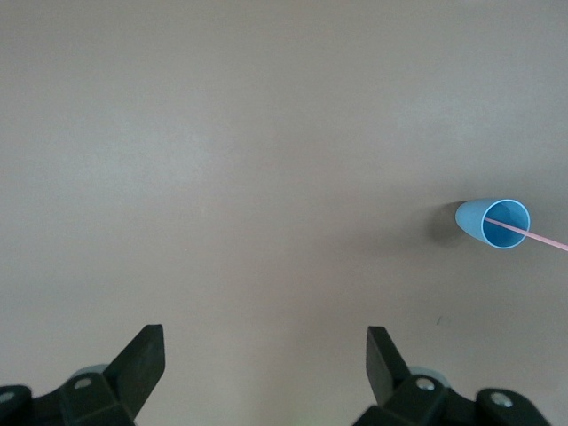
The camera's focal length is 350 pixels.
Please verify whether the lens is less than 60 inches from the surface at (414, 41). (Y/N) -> Y
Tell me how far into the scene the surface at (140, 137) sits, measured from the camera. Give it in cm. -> 59.4 centimetres
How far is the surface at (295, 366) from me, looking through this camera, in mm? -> 659 millimetres
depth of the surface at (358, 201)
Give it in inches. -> 24.5 inches
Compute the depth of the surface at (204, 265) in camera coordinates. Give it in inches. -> 24.7 inches
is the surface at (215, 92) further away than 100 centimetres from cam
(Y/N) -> N
